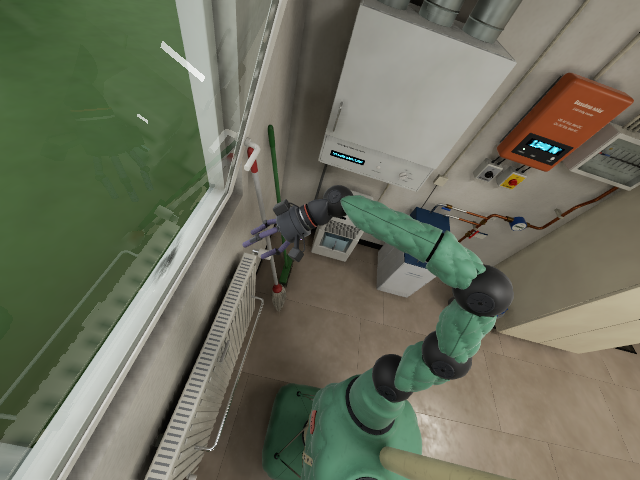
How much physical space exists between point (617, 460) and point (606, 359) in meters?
0.885

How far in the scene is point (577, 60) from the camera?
1113 mm

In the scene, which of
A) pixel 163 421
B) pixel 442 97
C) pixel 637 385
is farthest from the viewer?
pixel 637 385

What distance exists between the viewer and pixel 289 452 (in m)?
1.285

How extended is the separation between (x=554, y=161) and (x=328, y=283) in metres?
1.666

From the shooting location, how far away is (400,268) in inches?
73.46

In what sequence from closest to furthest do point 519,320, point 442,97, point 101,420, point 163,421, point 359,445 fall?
point 101,420
point 359,445
point 163,421
point 442,97
point 519,320

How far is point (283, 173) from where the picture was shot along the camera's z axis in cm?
191.5

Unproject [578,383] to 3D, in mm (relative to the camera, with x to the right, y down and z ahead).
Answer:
(2262, 1256, 2128)

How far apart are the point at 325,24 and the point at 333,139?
52.9 cm

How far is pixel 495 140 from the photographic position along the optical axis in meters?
1.450

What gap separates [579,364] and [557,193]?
69.24 inches

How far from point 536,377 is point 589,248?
3.917ft

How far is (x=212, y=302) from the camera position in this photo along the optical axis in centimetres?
96.0

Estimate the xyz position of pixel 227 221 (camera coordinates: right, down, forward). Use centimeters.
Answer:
(-33.4, -6.7, 87.7)

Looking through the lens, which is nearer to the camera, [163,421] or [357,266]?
[163,421]

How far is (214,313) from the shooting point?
1037 mm

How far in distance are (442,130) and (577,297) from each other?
155.5cm

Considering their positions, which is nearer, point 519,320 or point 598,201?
point 598,201

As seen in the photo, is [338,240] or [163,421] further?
[338,240]

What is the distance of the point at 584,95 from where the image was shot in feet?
3.625

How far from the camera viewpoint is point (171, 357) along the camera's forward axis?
702mm

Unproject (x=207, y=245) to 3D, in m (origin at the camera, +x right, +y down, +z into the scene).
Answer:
(-0.373, 0.018, 0.806)
